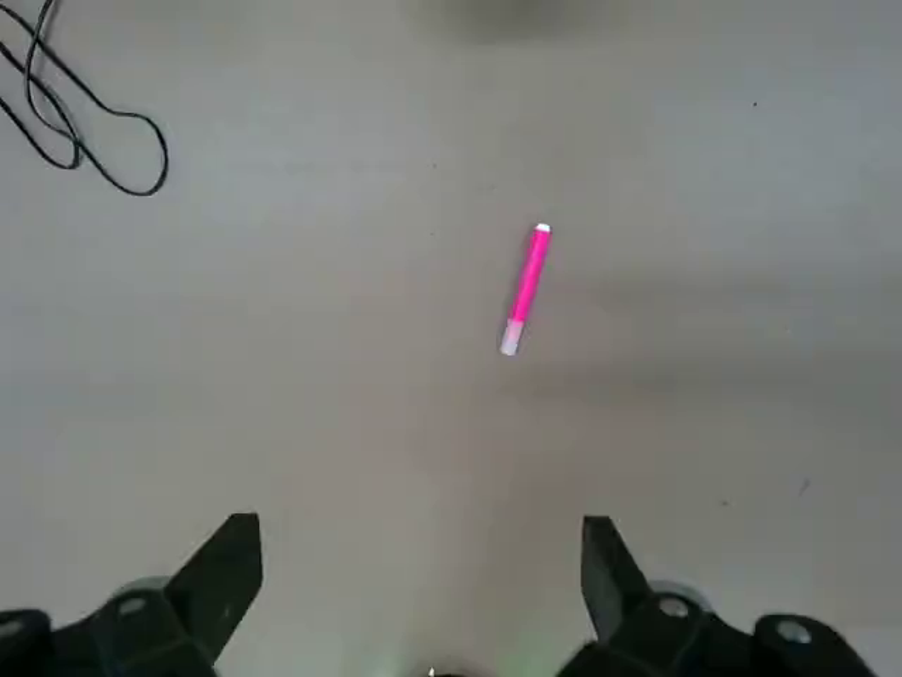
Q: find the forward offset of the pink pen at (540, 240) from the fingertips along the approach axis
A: 0.388 meters in the pointing direction.
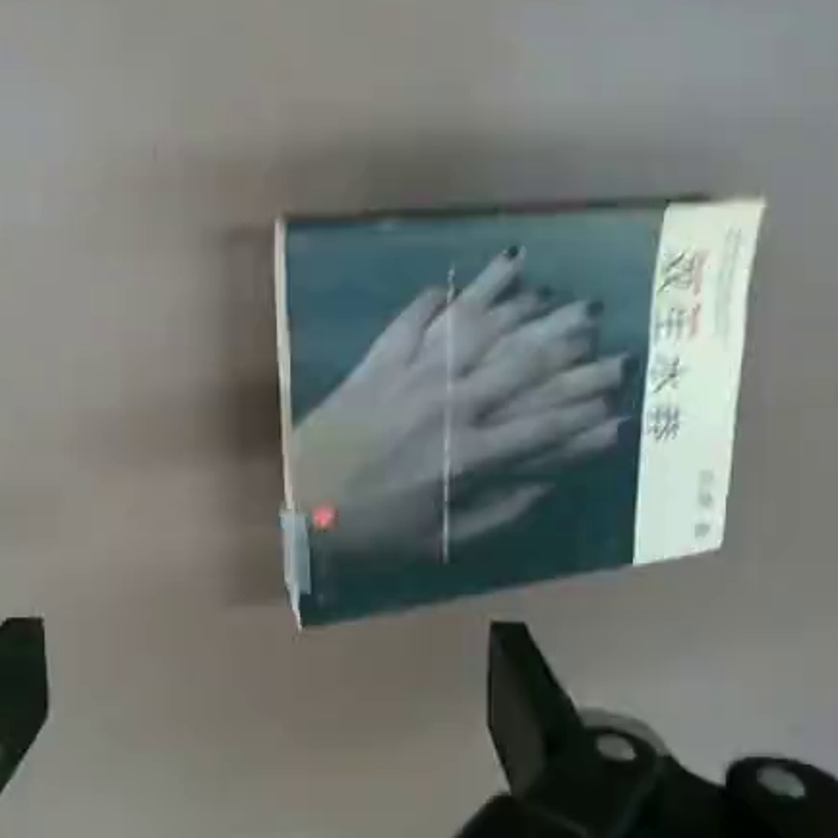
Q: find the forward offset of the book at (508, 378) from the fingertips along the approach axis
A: 0.157 meters in the pointing direction.
